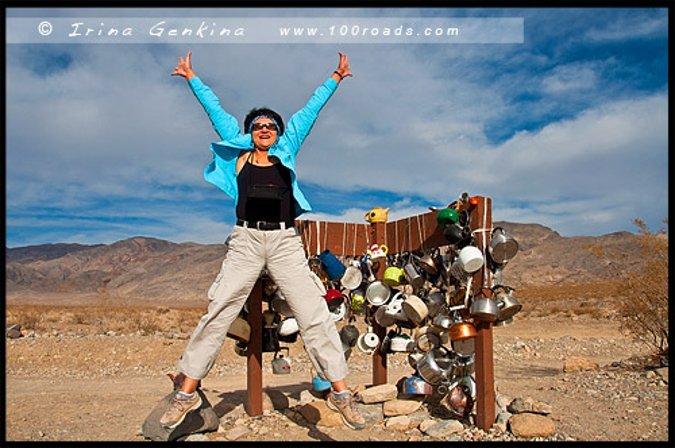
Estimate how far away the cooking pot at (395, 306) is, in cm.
536.7
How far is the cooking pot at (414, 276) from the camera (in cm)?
536.3
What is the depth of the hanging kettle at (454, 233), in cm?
472.7
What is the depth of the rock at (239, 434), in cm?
442.2
